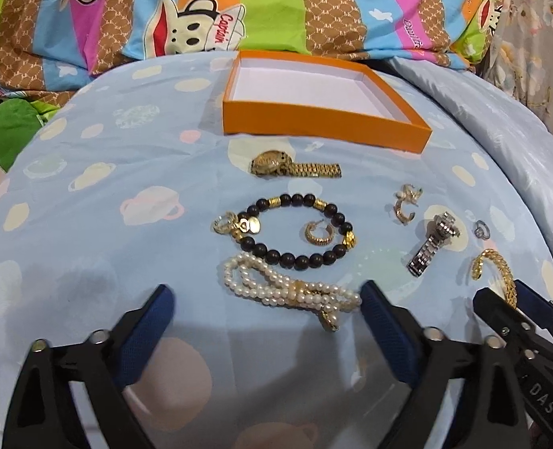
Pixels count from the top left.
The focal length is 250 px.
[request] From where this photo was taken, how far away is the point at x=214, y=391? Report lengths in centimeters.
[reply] 9.1
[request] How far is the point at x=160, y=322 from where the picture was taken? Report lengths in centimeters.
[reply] 9.2
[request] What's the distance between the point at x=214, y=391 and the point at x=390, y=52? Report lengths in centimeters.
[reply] 67.0
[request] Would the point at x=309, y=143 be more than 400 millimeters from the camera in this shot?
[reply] nope
